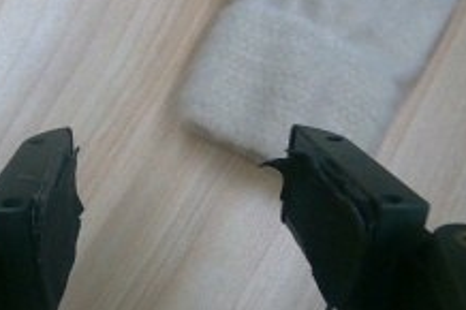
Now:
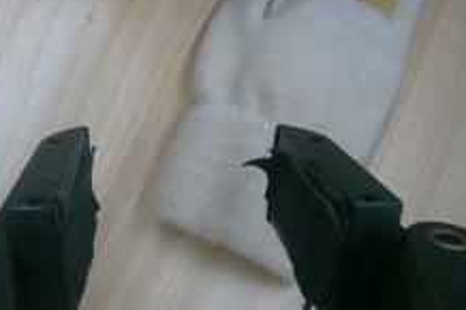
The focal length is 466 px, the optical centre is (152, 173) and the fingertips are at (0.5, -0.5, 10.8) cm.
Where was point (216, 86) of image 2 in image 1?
out of view
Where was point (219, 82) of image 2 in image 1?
out of view
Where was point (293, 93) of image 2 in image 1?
out of view
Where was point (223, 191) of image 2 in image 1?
[257, 94]
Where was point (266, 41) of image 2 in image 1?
out of view
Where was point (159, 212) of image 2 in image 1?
[186, 114]
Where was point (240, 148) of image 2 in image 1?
[278, 49]
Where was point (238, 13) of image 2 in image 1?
out of view
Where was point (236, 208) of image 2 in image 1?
[272, 111]
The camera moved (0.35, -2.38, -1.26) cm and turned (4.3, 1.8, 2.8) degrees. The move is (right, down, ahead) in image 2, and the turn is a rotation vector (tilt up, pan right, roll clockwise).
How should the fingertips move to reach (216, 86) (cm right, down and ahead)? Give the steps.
Match in image 1: out of view, so can't triangulate
Estimated depth ≈ 19.4 cm
Right of the camera = (x - centre x) · depth / focal length = (216 - 152) · 19.4 / 466 = 2.7 cm
Down from the camera = (y - centre y) · depth / focal length = (86 - 173) · 19.4 / 466 = -3.6 cm
Offset = (right, down, depth) - fingertips = (2.7, -3.6, 19.4) - (0.5, -0.5, 10.8) = (2.2, -3.1, 8.6) cm
Is that point where the fingertips would close? no
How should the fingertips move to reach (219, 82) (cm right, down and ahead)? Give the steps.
Match in image 1: out of view, so can't triangulate
Estimated depth ≈ 19.5 cm
Right of the camera = (x - centre x) · depth / focal length = (219 - 152) · 19.5 / 466 = 2.8 cm
Down from the camera = (y - centre y) · depth / focal length = (82 - 173) · 19.5 / 466 = -3.8 cm
Offset = (right, down, depth) - fingertips = (2.8, -3.8, 19.5) - (0.5, -0.5, 10.8) = (2.3, -3.3, 8.7) cm
Is that point where the fingertips would close? no
